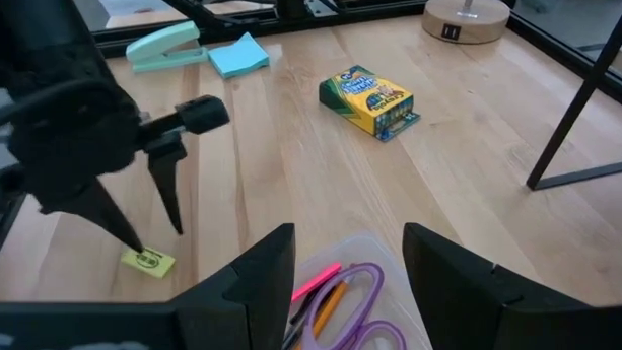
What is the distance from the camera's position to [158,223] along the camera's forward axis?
32.1cm

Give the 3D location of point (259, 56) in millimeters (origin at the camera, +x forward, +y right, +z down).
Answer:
(516, -80, -184)

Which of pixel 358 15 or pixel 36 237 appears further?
pixel 358 15

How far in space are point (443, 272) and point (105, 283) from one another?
0.30 meters

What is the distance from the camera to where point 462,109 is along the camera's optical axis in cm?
42.0

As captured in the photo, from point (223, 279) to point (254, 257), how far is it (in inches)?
0.50

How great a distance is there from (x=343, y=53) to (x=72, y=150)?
42.4 cm

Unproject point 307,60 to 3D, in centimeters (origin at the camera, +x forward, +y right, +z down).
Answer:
(52.3, -0.5, -18.1)

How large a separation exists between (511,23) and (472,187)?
0.40m

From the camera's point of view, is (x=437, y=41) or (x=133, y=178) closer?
(x=133, y=178)

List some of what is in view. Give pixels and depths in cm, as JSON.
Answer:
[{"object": "mint stapler", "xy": [164, 46], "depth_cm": 51.0}]

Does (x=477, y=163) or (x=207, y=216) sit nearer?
(x=207, y=216)

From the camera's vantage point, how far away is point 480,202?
318 mm

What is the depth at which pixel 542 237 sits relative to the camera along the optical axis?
28.8 centimetres

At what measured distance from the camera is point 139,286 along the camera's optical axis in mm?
276

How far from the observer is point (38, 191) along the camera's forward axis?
0.703ft

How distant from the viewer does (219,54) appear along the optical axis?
52.6 cm

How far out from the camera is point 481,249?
283 millimetres
